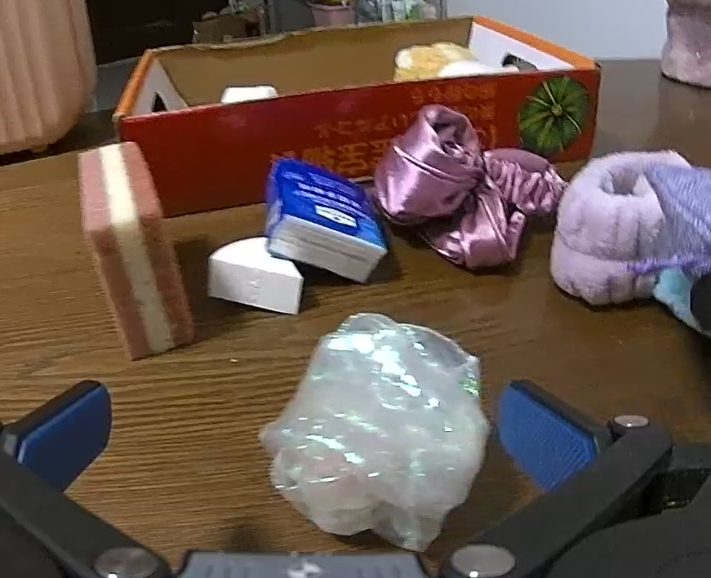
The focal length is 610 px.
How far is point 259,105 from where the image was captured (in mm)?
346

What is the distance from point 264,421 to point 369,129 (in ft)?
0.690

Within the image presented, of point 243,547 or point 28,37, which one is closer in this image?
point 243,547

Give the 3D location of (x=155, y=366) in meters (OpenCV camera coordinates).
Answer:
(-0.088, 0.035, 0.259)

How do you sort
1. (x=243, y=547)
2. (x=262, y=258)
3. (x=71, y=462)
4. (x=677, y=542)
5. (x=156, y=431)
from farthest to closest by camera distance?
1. (x=262, y=258)
2. (x=156, y=431)
3. (x=243, y=547)
4. (x=71, y=462)
5. (x=677, y=542)

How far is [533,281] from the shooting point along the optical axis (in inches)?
11.76

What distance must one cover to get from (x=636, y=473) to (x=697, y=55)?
66.6cm

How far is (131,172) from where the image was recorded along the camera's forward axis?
265 mm

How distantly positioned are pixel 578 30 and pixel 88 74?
1.096 meters

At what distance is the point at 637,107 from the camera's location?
1.728ft

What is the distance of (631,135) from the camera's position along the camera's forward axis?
464 millimetres

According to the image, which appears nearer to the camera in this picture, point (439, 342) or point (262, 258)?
point (439, 342)

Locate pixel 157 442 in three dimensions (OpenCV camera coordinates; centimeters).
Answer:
(-7.5, 6.0, 22.2)

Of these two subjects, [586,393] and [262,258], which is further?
[262,258]

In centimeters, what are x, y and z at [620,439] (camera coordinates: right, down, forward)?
(4.4, 2.6, 9.3)

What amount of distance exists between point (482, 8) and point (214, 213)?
1.606 meters

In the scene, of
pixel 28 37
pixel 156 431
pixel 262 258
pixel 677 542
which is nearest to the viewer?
pixel 677 542

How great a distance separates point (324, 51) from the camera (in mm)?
553

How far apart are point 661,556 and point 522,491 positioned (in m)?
0.143

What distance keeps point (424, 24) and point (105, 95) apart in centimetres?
350.6

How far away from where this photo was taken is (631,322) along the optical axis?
10.48 inches

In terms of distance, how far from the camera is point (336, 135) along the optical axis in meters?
0.369

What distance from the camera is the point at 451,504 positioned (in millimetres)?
157
